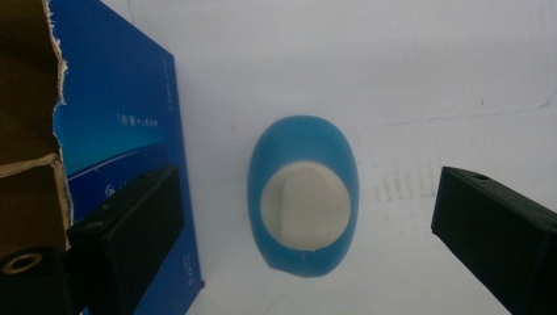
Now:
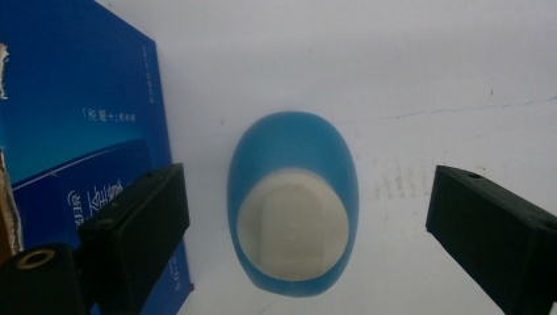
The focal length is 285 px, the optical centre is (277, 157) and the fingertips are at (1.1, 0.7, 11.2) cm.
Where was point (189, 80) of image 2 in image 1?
[204, 90]
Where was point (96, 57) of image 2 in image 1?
[127, 68]
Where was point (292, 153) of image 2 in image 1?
[302, 146]
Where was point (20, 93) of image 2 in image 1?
[74, 100]
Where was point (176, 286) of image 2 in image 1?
[189, 281]
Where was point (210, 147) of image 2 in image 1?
[223, 151]
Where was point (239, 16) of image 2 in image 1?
[250, 30]
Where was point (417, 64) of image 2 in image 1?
[413, 75]
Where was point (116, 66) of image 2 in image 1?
[142, 76]
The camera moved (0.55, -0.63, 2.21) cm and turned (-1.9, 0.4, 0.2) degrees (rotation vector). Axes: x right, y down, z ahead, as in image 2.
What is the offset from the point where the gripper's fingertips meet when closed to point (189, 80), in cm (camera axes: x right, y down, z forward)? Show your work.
Same point in image 1: (204, 90)
Lens distortion: small
Corrected for the turn = (204, 90) rotated by (1.9, -0.4, -0.2) degrees = (201, 80)
Disparity in x = 201 - 189 = 12 px
Pixels from centre = 201 - 277 = -76 px
Depth = (focal length · move right - pixels from centre · move ahead) / disparity = (285 · 0.55 - (-76) · 2.21) / 12 = (156.75 - (-167.96)) / 12 = 324.71 / 12 = 27.1 cm
Right of the camera = (x - centre x) · depth / focal length = (189 - 277) · 27.1 / 285 = -8.4 cm
Down from the camera = (y - centre y) · depth / focal length = (80 - 157) · 27.1 / 285 = -7.3 cm
Offset = (right, down, depth) - fingertips = (-8.4, -7.3, 27.1) - (1.1, 0.7, 11.2) = (-9.5, -8.0, 15.9) cm
Between the fingers? no
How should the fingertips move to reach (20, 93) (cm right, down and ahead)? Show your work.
Same point in image 1: (74, 100)
Lens distortion: small
Corrected for the turn = (74, 100) rotated by (1.9, -0.4, -0.2) degrees = (69, 91)
Disparity in x = 69 - 20 = 49 px
Pixels from centre = 69 - 277 = -208 px
Depth = (focal length · move right - pixels from centre · move ahead) / disparity = (285 · 0.55 - (-208) · 2.21) / 49 = (156.75 - (-459.68)) / 49 = 616.43 / 49 = 12.6 cm
Right of the camera = (x - centre x) · depth / focal length = (20 - 277) · 12.6 / 285 = -11.4 cm
Down from the camera = (y - centre y) · depth / focal length = (93 - 157) · 12.6 / 285 = -2.8 cm
Offset = (right, down, depth) - fingertips = (-11.4, -2.8, 12.6) - (1.1, 0.7, 11.2) = (-12.5, -3.5, 1.4) cm
Between the fingers? no
